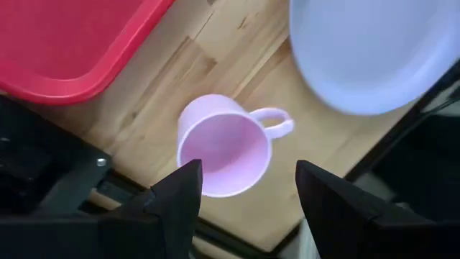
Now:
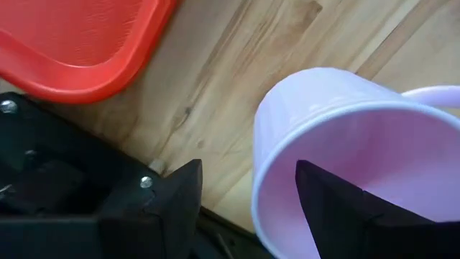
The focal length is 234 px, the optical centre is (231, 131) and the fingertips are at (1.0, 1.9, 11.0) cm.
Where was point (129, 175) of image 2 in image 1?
[85, 157]
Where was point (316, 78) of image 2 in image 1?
[212, 100]
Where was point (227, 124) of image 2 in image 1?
[161, 124]
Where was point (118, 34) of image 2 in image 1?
[93, 61]
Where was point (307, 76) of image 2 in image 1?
[206, 98]
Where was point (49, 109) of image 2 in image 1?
[30, 109]
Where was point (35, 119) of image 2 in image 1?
[13, 114]
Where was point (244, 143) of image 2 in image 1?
[171, 137]
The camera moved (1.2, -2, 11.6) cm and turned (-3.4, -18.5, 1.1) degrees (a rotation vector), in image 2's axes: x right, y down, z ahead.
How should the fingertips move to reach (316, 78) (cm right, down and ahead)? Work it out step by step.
In image 1: (212, 100)
Lens distortion: small
Without the rotation = (212, 100) rotated by (3.4, 18.5, -1.1) degrees = (288, 84)
Shift in x = 288 - 316 = -28 px
Pixels from centre = 288 - 231 = 57 px
Depth = (focal length × move right - pixels from centre × move ahead) / shift = (234 × 1.2 - 57 × 11.6) / (-28) = (280.8 - 661.2) / (-28) = -380.4 / (-28) = 13.6 cm
Right of the camera = (x - centre x) × depth / focal length = (316 - 231) × 13.6 / 234 = 4.9 cm
Down from the camera = (y - centre y) × depth / focal length = (78 - 131) × 13.6 / 234 = -3.1 cm
From the fingertips = (right, down, depth) - fingertips = (4.9, -3.1, 13.6) - (1.0, 1.9, 11.0) = (3.9, -5.0, 2.6) cm
Between the fingers? no
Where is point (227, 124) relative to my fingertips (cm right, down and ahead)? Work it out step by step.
In image 1: (161, 124)
Lens distortion: small
Without the rotation = (161, 124) rotated by (3.4, 18.5, -1.1) degrees = (238, 111)
Shift in y = 111 - 124 = -13 px
Pixels from centre = 111 - 131 = -20 px
Depth = (focal length × move down - pixels from centre × move ahead) / shift = (234 × (-2) - (-20) × 11.6) / (-13) = (-468 - (-232)) / (-13) = -236 / (-13) = 18.2 cm
Right of the camera = (x - centre x) × depth / focal length = (227 - 231) × 18.2 / 234 = -0.3 cm
Down from the camera = (y - centre y) × depth / focal length = (124 - 131) × 18.2 / 234 = -0.5 cm
From the fingertips = (right, down, depth) - fingertips = (-0.3, -0.5, 18.2) - (1.0, 1.9, 11.0) = (-1.3, -2.4, 7.2) cm
Between the fingers? no
